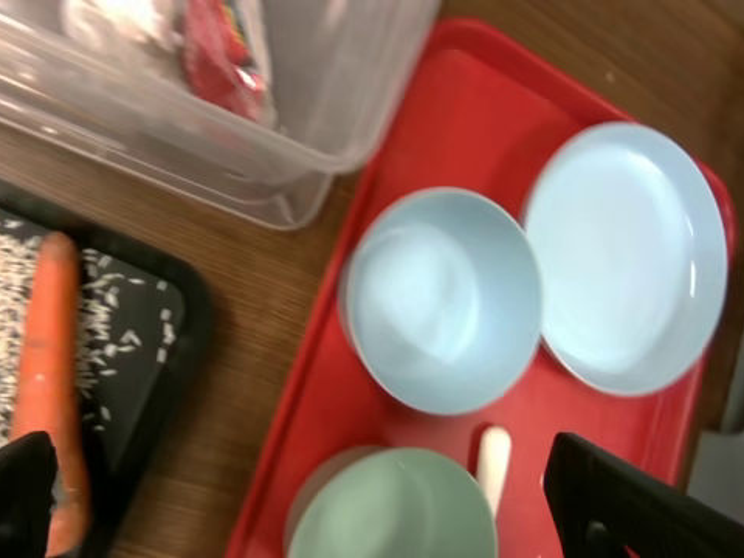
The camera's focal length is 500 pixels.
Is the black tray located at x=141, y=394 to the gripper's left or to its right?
left
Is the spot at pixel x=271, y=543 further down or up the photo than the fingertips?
down
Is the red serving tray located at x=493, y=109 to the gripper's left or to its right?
right
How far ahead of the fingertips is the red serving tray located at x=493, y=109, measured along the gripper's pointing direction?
27.9 cm
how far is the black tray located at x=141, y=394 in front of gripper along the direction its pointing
13.9 cm
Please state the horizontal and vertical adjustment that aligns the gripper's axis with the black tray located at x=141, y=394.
left 8.5 cm; down 9.7 cm
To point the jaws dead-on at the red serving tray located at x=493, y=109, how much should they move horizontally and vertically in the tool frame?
right 12.5 cm; up 2.8 cm
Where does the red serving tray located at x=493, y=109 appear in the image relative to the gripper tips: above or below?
above
